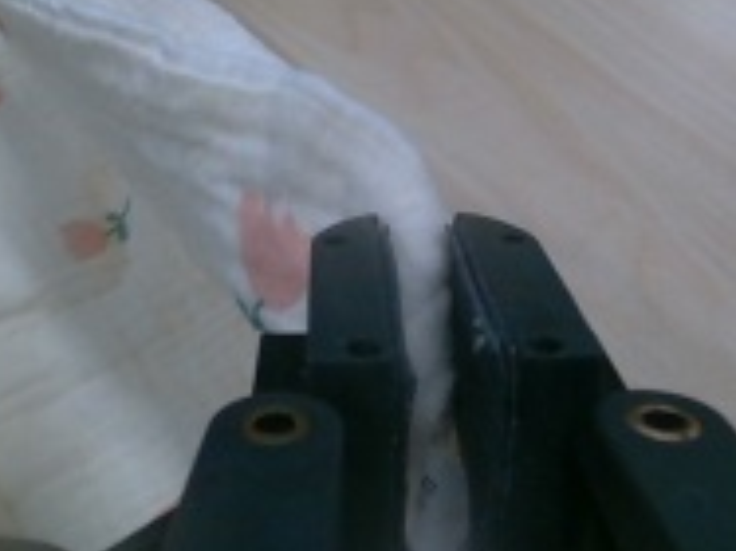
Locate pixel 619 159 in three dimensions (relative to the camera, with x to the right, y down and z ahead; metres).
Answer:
(0.072, -0.033, 0.246)

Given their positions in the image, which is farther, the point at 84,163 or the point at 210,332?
the point at 84,163

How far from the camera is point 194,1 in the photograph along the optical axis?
1.060 ft

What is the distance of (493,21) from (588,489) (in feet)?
0.796

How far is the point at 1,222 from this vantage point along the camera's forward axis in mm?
263

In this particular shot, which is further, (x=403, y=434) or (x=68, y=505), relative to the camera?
(x=68, y=505)

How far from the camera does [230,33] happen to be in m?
0.308

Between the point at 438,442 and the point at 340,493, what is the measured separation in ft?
0.105

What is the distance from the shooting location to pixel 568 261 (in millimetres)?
227

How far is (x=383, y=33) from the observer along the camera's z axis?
0.297 m

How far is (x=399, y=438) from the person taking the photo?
0.258 ft

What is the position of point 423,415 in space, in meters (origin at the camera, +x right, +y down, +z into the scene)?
(0.006, 0.015, 0.095)

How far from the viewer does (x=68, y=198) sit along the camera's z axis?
26.5cm

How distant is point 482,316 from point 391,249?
0.017m

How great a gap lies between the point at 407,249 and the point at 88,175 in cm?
18.9

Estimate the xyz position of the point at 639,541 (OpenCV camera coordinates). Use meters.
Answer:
(0.019, 0.019, 0.062)

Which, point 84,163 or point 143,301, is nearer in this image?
point 143,301

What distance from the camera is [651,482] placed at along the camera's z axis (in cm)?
6.4

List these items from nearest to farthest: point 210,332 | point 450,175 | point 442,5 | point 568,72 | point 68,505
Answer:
1. point 68,505
2. point 210,332
3. point 450,175
4. point 568,72
5. point 442,5

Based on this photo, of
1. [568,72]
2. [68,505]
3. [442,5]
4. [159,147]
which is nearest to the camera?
[159,147]

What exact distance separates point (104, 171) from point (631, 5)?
0.602ft

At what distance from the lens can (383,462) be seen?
0.257 feet

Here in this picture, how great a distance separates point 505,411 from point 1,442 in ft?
0.576
